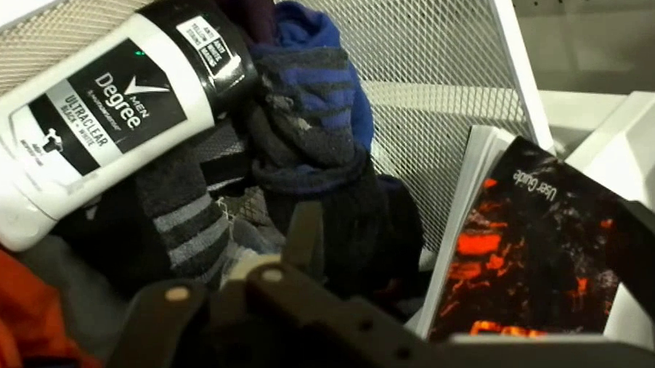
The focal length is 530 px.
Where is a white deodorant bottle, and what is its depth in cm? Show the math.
Position in the image: (30, 155)
Edges: (61, 61), (134, 171)
Apparent span = √((134 - 61)² + (171 - 61)²) = 132 px
Physical span ≈ 6.3 cm
Depth = focal length · physical span / apparent span = 530 · 6.3 / 132 = 25.3 cm
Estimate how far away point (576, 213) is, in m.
0.253
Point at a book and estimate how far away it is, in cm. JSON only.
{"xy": [524, 282], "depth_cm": 25.2}
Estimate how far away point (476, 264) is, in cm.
23.0
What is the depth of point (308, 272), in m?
0.124
